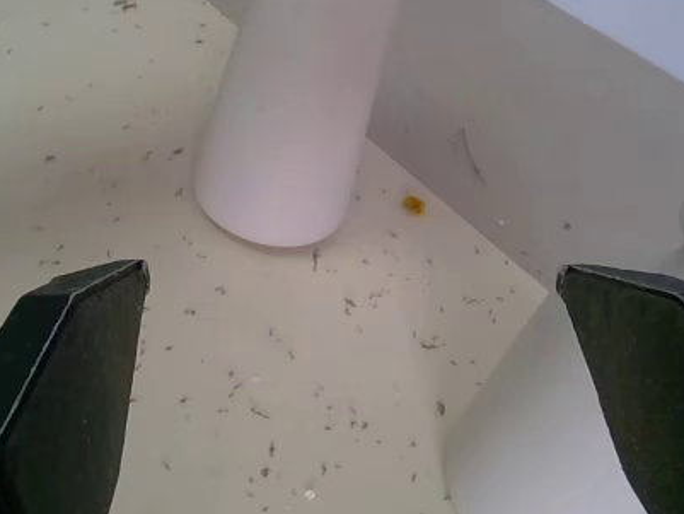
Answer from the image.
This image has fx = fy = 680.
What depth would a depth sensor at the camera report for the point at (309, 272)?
It's roughly 331 millimetres from the lens.
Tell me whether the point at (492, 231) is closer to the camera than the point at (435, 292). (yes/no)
no
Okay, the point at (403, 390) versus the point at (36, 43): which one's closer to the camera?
The point at (403, 390) is nearer the lens.
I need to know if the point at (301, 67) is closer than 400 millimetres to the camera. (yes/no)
yes
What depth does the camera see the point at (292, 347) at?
295 millimetres, roughly.
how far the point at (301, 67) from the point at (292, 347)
~118 millimetres
